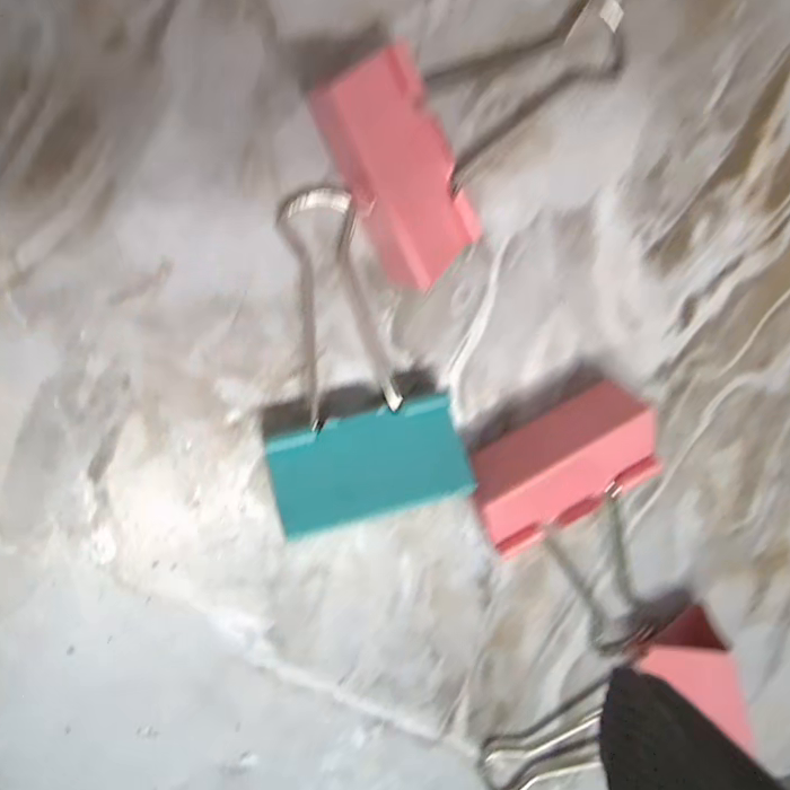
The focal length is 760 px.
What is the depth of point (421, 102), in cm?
18.0
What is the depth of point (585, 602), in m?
0.23
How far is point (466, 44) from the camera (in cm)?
18.9
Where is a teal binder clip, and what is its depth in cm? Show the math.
Pixel: (360, 466)
Opposite edges: (300, 191), (381, 514)
Span in pixels = sqrt((381 - 300)**2 + (514 - 191)**2) = 333 px
Actual span ~ 7.9 cm
Depth = focal length * actual span / span in pixels = 760 * 7.9 / 333 = 18.0 cm
